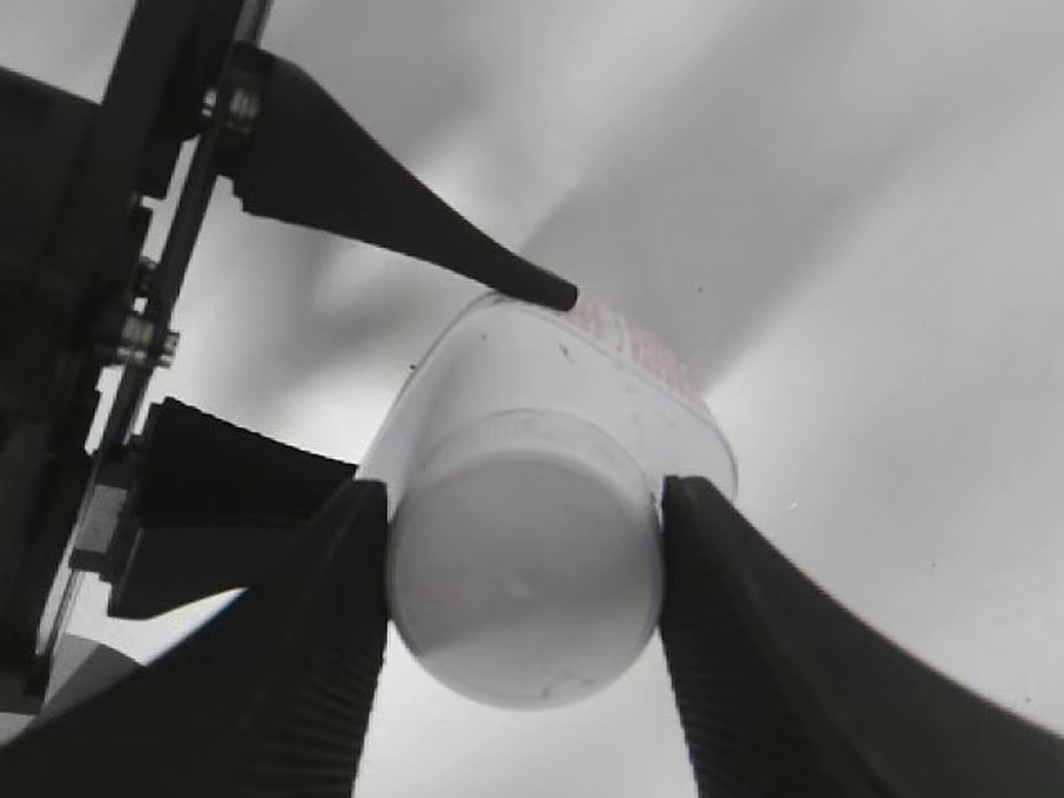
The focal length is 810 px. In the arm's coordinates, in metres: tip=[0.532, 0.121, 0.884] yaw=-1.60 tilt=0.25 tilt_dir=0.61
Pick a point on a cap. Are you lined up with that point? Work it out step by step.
Cap: at (524, 574)
Where the gripper would land: (528, 540)
Gap right in the picture ≈ 0.002 m
Gap up in the picture ≈ 0.001 m
Picture right, in the arm's axes = (cos(yaw), sin(yaw)) = (cos(-1.60), sin(-1.60)) = (-0.029, -1.000)
Picture up, in the arm's axes = (-sin(yaw), cos(yaw)) = (1.000, -0.029)
Move = gap right × picture right + gap up × picture up = 0.002 × (-0.029, -1.000) + 0.001 × (1.000, -0.029) = (0.001, -0.002) m
Target = tip + move = (0.532, 0.121) + (0.001, -0.002) = (0.533, 0.119) m
Distance to move = √(0.001² + (-0.002)²) = 0.002 m
Lined up (within 0.02 m)? 0.002 < 0.02, so yes
